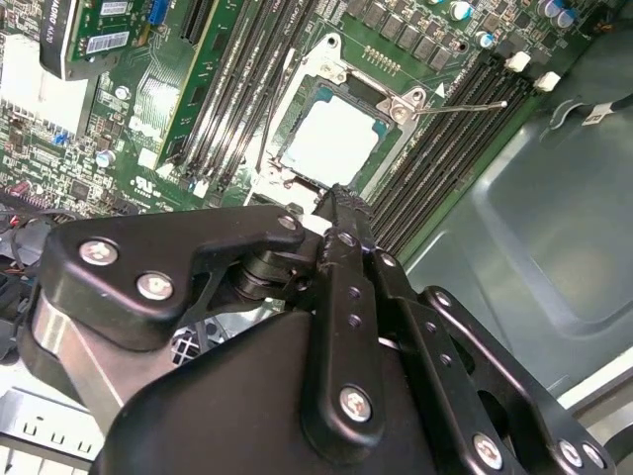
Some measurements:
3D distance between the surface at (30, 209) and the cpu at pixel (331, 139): 21.1 cm
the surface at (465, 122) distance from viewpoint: 22.6 cm
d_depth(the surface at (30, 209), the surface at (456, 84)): 4.8 cm
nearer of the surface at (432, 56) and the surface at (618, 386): the surface at (618, 386)
